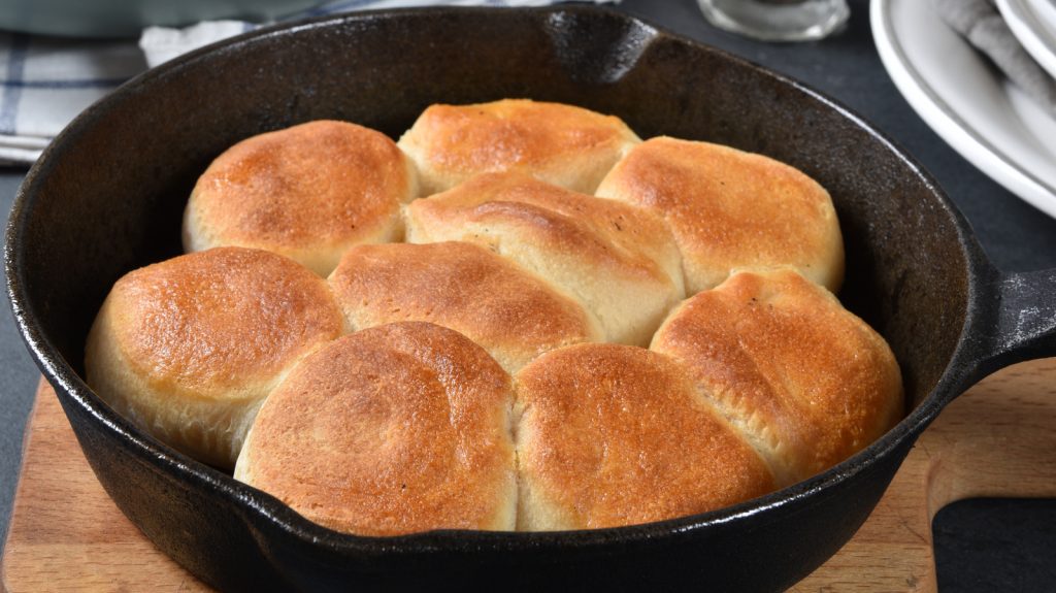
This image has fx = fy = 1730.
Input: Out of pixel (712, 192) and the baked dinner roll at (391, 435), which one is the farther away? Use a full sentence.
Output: In this photo, of pixel (712, 192) and the baked dinner roll at (391, 435), the more distant one is pixel (712, 192).
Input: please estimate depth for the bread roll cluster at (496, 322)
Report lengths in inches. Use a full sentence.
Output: The scene depth at the bread roll cluster at (496, 322) is 18.7 inches.
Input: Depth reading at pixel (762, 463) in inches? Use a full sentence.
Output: Measured from the camera, pixel (762, 463) is 18.0 inches away.
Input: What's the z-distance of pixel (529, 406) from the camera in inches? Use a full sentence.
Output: Pixel (529, 406) lies at roughly 17.9 inches from the camera.
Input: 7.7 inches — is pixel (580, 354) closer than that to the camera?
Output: no
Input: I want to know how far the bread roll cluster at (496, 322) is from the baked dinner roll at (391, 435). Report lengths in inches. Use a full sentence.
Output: A straight line from the bread roll cluster at (496, 322) to the baked dinner roll at (391, 435) would be 2.1 inches long.
